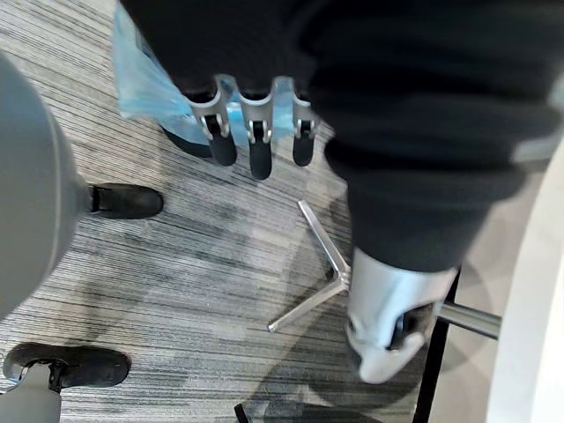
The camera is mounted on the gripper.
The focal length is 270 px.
(1) Which is further into the scene, pixel (149, 233) or pixel (258, 245)? Tell me briefly.
Solution: Pixel (258, 245) lies farther out.
(2) Depth reading at pixel (88, 47) (metres)? Tell me briefly.
Solution: Approximately 0.482 meters.
(3) Is pixel (470, 117) more distant from the camera than 0.022 meters? Reply YES or NO.
Solution: YES
